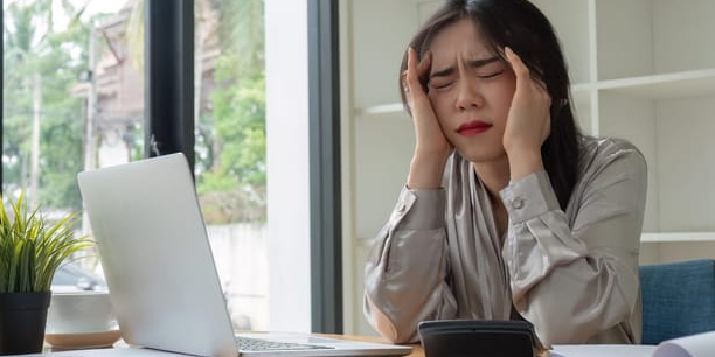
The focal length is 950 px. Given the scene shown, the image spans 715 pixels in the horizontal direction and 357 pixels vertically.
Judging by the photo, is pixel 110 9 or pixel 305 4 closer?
pixel 305 4

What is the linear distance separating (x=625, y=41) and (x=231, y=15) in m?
7.98

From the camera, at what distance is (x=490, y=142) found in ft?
5.77

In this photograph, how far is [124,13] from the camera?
31.7 feet

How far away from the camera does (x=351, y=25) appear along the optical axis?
119 inches

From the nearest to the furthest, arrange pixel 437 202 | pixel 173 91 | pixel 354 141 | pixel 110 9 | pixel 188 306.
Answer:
pixel 188 306
pixel 437 202
pixel 173 91
pixel 354 141
pixel 110 9

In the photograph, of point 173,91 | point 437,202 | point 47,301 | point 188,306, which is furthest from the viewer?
point 173,91

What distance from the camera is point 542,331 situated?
1.53 meters

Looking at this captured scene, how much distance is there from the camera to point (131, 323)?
1.34m

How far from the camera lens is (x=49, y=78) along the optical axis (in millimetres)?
9974

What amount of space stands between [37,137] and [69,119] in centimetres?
44

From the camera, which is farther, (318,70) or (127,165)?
(318,70)

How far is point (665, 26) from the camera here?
2753mm

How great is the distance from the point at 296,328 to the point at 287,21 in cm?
99

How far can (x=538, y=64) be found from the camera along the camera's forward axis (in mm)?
1801

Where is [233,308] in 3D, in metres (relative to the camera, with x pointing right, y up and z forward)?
(-1.25, -1.30, 9.55)

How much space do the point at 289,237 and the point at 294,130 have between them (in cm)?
34

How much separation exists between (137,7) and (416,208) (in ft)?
26.8

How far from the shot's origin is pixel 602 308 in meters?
1.50

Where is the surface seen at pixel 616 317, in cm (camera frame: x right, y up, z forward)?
(40, -22, 150)

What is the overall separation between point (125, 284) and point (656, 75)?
1809mm

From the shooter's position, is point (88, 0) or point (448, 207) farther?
point (88, 0)

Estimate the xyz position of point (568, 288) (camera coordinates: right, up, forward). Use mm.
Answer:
(333, -174, 1515)
